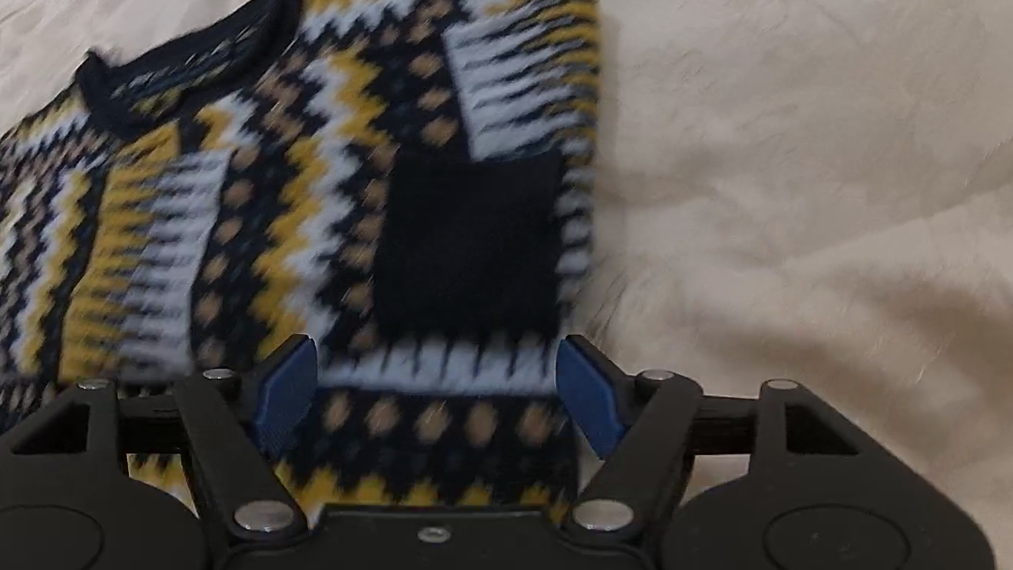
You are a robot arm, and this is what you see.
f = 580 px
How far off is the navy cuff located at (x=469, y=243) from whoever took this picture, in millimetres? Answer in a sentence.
The distance between the lens and the navy cuff located at (x=469, y=243) is 195 millimetres.
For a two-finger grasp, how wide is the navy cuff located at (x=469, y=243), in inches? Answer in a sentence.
The width across the navy cuff located at (x=469, y=243) works out to 2.5 inches.
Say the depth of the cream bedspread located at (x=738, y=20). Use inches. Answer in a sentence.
The cream bedspread located at (x=738, y=20) is at a depth of 8.0 inches.
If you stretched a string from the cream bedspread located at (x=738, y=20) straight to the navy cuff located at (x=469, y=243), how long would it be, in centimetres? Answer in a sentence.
From the cream bedspread located at (x=738, y=20) to the navy cuff located at (x=469, y=243) it is 14.5 centimetres.
